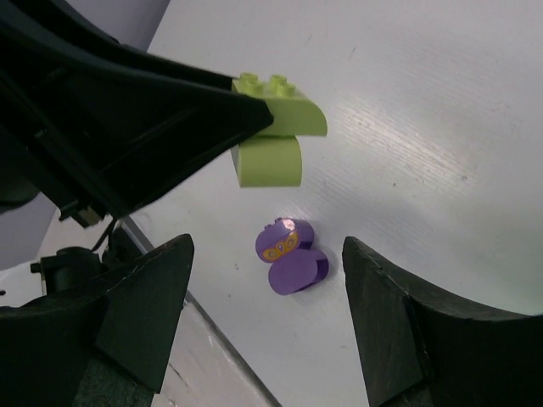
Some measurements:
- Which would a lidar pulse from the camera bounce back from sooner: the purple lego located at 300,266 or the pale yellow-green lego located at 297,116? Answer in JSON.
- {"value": "the pale yellow-green lego"}
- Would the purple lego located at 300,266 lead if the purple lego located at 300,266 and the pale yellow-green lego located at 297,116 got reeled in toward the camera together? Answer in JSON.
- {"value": "no"}
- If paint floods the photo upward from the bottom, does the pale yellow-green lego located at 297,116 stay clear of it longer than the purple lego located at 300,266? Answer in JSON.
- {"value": "yes"}
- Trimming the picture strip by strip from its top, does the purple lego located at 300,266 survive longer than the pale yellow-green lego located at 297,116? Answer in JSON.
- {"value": "yes"}
